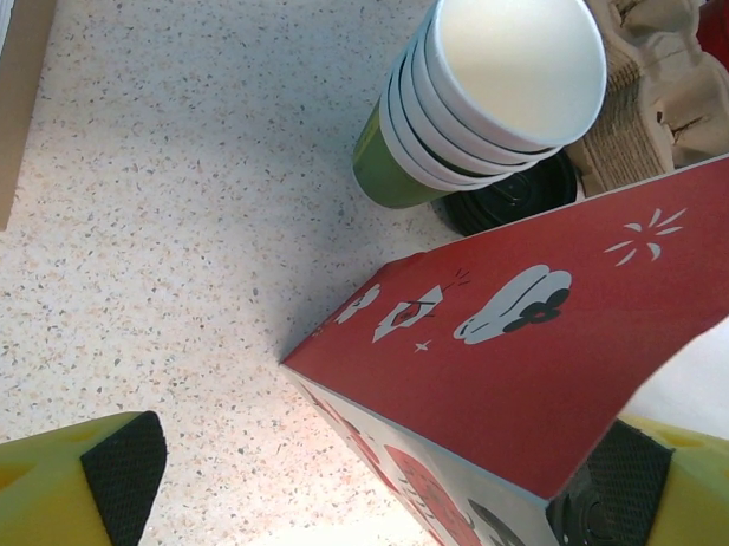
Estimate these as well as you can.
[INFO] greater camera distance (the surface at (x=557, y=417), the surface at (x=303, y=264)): surface at (x=303, y=264)
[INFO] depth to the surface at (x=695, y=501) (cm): 6.4
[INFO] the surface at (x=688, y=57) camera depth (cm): 33.4
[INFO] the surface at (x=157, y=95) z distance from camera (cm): 31.3
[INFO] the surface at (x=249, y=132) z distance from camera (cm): 32.9
